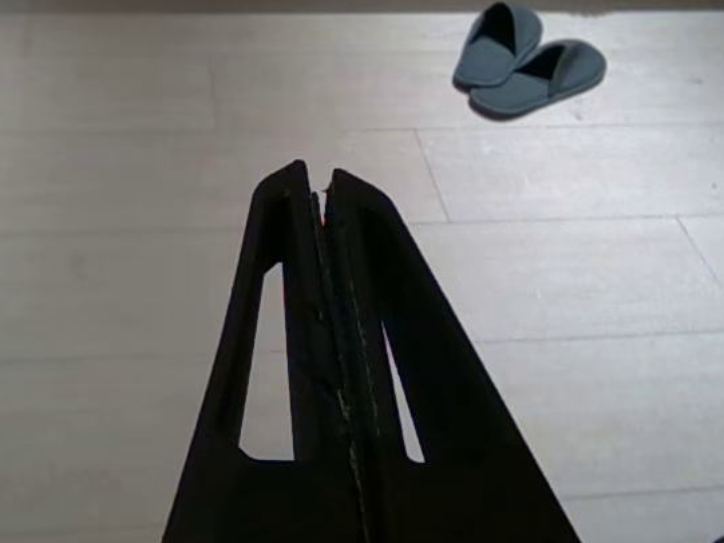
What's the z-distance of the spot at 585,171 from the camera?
48.1 inches
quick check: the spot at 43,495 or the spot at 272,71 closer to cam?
the spot at 43,495
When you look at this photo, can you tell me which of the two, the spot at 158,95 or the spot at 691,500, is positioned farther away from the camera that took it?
the spot at 158,95
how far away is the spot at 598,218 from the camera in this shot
45.6 inches
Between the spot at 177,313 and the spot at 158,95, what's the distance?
15.9 inches
